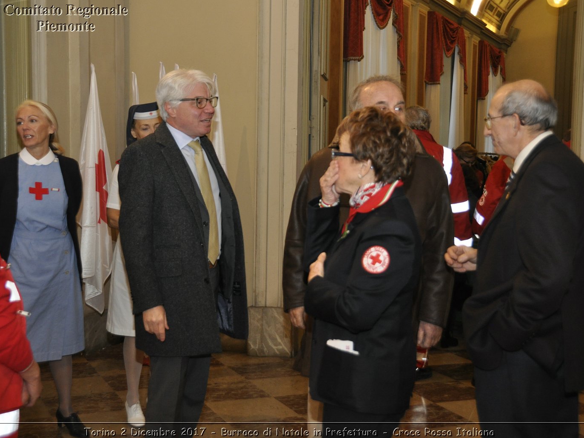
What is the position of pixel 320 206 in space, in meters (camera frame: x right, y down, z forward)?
(0.10, -0.04, 2.16)

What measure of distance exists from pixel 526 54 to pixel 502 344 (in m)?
14.2

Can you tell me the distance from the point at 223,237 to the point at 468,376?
258 cm

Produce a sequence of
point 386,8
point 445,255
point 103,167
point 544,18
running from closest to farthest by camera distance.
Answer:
point 445,255 < point 103,167 < point 386,8 < point 544,18

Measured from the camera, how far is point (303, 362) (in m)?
2.56

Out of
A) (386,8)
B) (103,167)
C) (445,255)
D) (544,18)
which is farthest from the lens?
(544,18)

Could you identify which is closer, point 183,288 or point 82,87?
point 183,288

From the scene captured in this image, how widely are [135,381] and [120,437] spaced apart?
0.31 metres

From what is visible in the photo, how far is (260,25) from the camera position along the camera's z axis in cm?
462

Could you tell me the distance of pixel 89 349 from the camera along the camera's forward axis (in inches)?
186

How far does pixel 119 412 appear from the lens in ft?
11.6

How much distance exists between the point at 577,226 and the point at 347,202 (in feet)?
3.18

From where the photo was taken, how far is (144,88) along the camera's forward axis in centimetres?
495

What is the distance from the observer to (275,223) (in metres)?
4.68

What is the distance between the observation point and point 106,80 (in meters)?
4.85

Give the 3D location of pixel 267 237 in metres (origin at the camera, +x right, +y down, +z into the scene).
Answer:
(-0.19, 0.14, 4.71)

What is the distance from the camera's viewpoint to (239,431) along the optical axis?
3257mm

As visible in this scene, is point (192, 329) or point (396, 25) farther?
point (396, 25)

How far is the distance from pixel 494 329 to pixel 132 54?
3940mm

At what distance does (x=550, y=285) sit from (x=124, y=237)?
58.6 inches

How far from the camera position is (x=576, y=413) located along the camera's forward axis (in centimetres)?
201

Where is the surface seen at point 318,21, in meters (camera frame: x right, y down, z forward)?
(0.23, -1.69, 5.32)

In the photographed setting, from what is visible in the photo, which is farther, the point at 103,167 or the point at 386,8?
the point at 386,8
